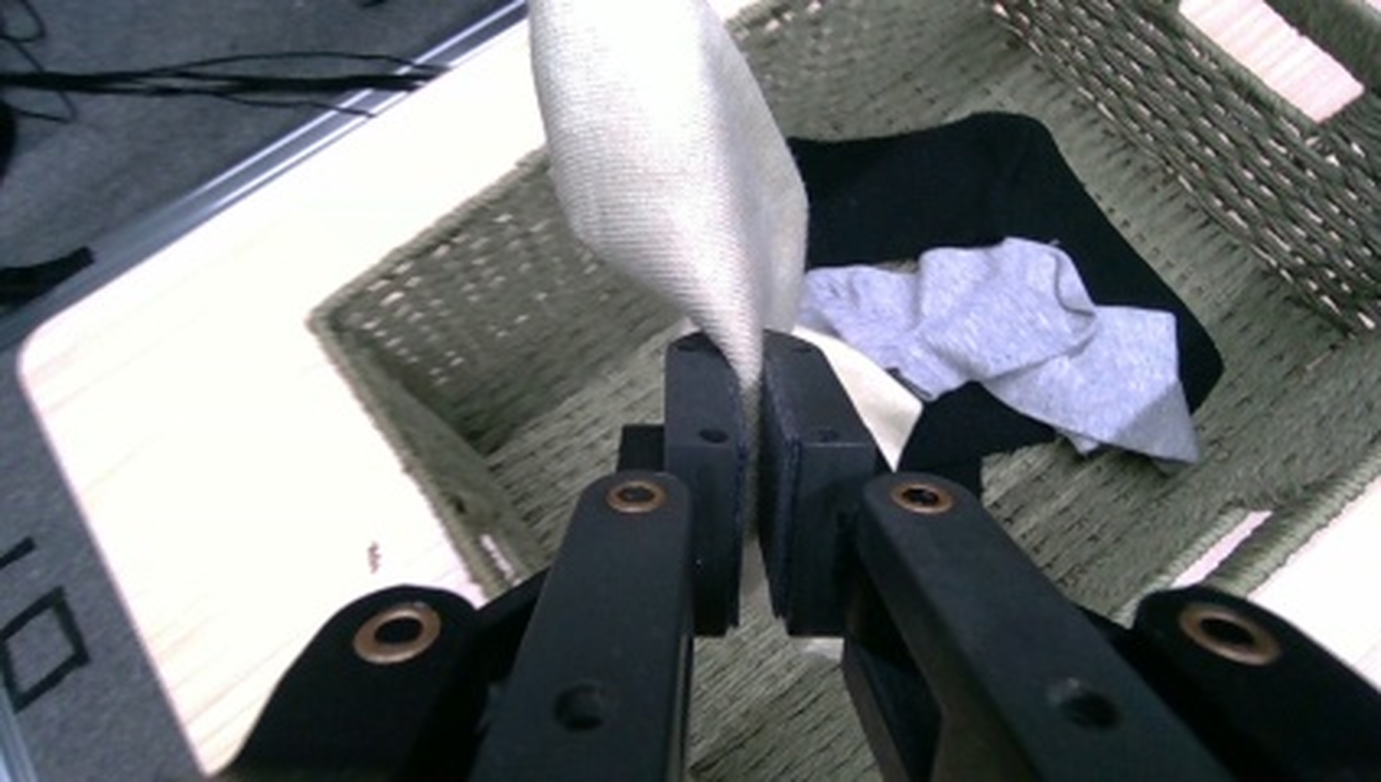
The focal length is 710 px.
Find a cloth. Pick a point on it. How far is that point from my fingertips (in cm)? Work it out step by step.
Where the fingertips would meet: at (753, 404), depth ≈ 11.2 cm
Cloth: at (991, 317), depth ≈ 32.9 cm
Forward = object depth − fingertip depth = 32.9 − 11.2 = 21.7 cm
Right of the fingertips ≈ 13.1 cm
Down from the fingertips ≈ -3.7 cm
Straight-line distance = √(forward² + right² + down²) = √(21.7² + 13.1² + (-3.7)²) = 25.6 cm
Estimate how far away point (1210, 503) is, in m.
0.28
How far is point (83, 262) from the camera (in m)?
1.12
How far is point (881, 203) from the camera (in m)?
0.37
